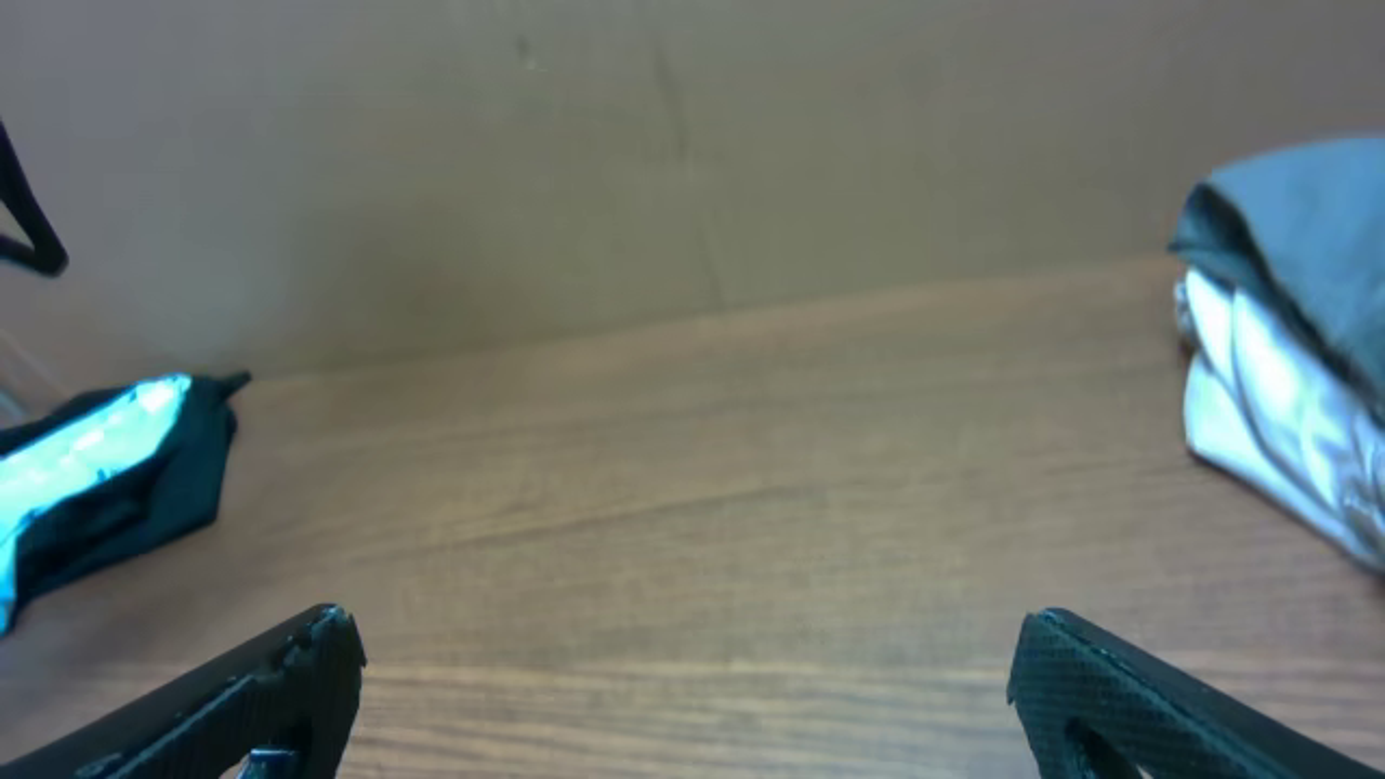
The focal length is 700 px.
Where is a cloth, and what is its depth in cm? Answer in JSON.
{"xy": [1282, 425], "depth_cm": 29.6}
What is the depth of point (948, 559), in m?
0.325
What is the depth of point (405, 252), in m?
0.647
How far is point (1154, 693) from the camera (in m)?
0.068
